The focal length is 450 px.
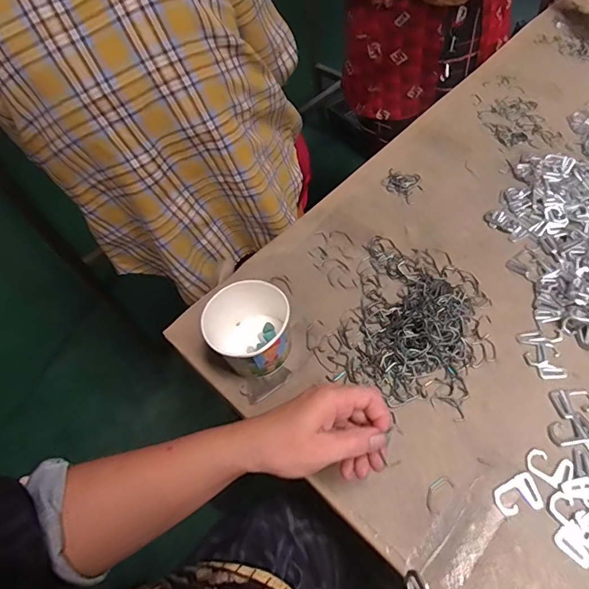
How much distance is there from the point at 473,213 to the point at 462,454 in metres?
0.34

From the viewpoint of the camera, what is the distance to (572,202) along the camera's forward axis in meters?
0.59

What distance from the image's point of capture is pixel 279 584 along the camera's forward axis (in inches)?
18.99

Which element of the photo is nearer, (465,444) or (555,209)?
(465,444)

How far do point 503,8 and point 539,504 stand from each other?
0.94m

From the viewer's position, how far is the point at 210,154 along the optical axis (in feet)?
2.02

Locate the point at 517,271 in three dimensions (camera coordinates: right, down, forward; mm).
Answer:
(291, -31, 552)

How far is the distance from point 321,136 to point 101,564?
2001 millimetres

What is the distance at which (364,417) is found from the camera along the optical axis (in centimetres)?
38.3

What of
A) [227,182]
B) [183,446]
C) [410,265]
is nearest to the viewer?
[183,446]

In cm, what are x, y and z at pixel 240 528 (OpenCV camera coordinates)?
(-5.8, 26.6, 55.7)

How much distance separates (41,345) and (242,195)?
5.327 feet

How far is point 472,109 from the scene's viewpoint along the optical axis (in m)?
0.76

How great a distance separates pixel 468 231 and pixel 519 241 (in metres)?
0.07

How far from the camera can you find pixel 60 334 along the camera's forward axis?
1960mm

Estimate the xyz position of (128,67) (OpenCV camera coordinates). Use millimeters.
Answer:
(-189, -263, 508)

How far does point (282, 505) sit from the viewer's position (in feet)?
1.89

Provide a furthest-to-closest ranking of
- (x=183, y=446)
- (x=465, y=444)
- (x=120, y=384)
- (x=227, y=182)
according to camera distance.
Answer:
(x=120, y=384)
(x=227, y=182)
(x=465, y=444)
(x=183, y=446)

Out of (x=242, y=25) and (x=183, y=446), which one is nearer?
(x=183, y=446)

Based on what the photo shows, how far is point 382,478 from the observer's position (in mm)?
458

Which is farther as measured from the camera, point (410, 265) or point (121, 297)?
point (121, 297)

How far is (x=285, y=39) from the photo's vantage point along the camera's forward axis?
2.232ft

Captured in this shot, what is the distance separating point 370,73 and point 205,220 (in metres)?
0.51
